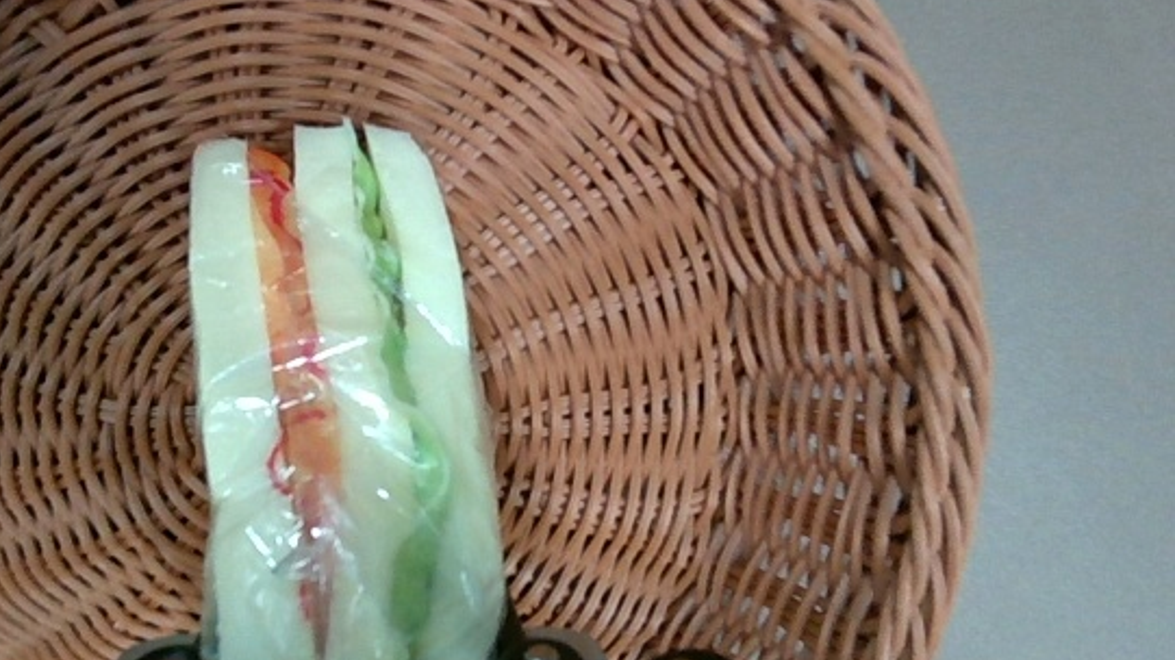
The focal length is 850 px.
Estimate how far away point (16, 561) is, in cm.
20.4
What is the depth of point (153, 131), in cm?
19.4
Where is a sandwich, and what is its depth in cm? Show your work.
Location: (357, 559)
Edges: (206, 474), (490, 465)
Apparent size = √((490 − 206)² + (474 − 465)²) = 284 px
True size ≈ 4.7 cm
Distance from the camera = focal length × true size ÷ apparent size = 850 × 4.7 ÷ 284 = 14.1 cm
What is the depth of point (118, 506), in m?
0.20
